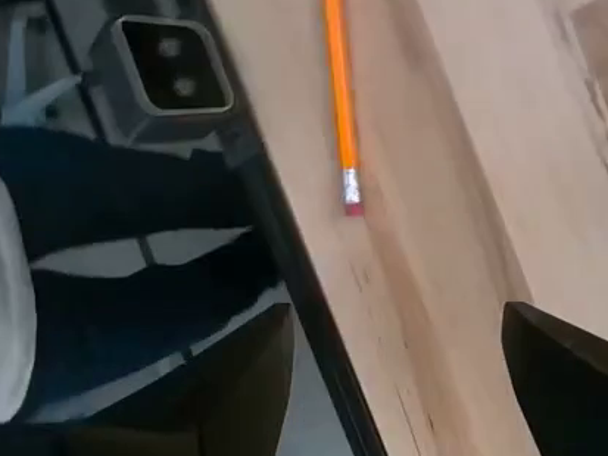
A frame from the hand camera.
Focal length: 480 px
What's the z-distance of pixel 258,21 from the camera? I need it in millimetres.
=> 210
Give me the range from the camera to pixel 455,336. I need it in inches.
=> 7
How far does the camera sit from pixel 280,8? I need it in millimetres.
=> 202
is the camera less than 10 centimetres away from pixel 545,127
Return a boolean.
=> false
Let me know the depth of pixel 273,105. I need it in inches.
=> 8
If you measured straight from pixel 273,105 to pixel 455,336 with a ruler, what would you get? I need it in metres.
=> 0.13
